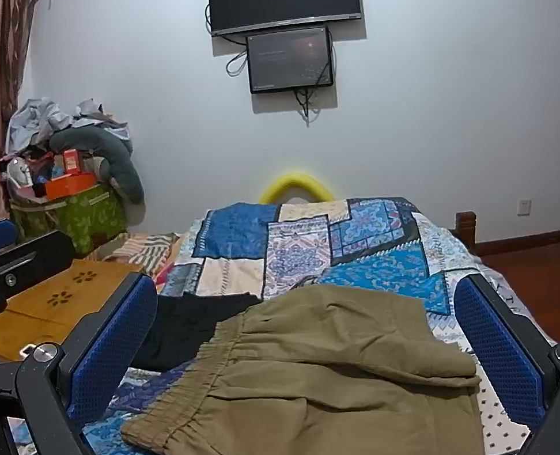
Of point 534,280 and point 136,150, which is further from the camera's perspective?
point 136,150

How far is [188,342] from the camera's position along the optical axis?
2.123 ft

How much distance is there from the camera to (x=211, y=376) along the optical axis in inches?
15.90

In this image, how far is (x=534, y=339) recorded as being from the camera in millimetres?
78

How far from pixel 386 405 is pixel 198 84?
172.0 cm

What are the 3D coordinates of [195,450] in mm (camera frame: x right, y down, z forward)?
(-82, 213, 283)

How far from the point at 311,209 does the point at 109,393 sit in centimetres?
96.7

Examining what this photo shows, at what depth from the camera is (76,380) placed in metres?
0.073

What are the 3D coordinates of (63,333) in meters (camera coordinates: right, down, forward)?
(-0.498, 0.260, 0.686)

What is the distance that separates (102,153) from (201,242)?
109.8cm

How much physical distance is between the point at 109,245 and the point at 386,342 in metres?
1.160

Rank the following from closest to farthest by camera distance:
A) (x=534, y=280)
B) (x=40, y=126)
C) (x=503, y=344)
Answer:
(x=503, y=344)
(x=534, y=280)
(x=40, y=126)

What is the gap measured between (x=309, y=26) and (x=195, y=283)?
1.282m

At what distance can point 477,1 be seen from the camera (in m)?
1.322

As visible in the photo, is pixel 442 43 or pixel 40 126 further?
pixel 40 126

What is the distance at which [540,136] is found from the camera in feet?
4.940

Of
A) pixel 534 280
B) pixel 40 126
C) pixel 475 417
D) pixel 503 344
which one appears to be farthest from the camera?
pixel 40 126

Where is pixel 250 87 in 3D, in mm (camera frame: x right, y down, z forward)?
(-147, -662, 1594)

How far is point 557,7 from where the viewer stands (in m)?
1.223

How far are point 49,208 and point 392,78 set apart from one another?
1.823 meters

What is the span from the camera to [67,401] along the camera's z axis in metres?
0.071

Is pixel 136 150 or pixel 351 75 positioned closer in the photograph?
pixel 351 75

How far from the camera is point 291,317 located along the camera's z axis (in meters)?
0.521
